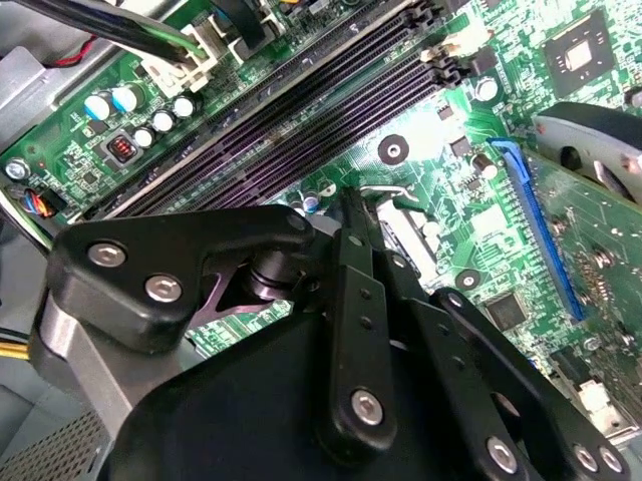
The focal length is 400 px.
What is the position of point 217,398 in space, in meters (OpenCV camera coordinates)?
(-0.016, 0.025, 0.060)

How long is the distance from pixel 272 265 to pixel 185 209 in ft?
0.21

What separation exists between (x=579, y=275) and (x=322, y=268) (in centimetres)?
11.1

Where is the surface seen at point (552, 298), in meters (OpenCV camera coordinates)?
(0.115, 0.030, 0.195)

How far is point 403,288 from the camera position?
4.39 inches

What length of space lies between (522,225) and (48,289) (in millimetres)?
173

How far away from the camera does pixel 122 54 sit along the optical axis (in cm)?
13.1

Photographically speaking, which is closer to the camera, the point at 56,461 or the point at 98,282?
the point at 98,282

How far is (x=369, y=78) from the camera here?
0.14 metres

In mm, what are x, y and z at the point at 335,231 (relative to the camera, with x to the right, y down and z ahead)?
(5, -2, 122)

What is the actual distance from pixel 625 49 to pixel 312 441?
0.17 meters

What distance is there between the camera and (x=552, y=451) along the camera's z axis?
81mm

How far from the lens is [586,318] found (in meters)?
0.18

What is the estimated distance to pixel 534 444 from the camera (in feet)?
0.28

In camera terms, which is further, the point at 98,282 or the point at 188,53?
the point at 188,53

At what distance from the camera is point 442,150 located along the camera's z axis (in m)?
0.15

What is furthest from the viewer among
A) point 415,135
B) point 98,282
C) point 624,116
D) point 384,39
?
point 415,135

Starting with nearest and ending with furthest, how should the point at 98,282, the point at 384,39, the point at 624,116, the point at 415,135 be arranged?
the point at 98,282, the point at 624,116, the point at 384,39, the point at 415,135

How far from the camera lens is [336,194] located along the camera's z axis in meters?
0.16

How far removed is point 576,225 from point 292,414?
0.384 feet

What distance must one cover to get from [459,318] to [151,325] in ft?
0.27

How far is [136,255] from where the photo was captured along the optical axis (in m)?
0.08

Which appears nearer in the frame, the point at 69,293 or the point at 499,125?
the point at 69,293
